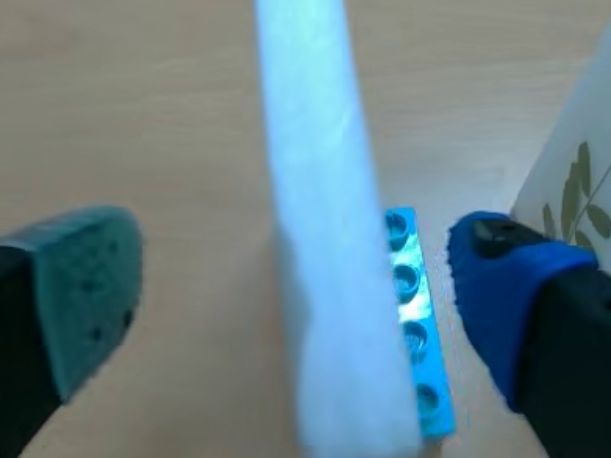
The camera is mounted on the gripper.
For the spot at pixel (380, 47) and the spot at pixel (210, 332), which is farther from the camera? spot at pixel (380, 47)
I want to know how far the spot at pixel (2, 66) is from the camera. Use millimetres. 237
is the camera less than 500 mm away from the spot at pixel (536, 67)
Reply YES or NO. YES
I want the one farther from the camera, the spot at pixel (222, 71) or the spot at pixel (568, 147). spot at pixel (222, 71)
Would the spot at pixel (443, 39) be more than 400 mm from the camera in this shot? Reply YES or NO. NO
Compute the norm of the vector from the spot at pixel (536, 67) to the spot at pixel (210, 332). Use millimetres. 154
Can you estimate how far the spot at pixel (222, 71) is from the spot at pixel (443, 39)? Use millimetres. 86
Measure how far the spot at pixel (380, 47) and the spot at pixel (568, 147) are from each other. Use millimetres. 105
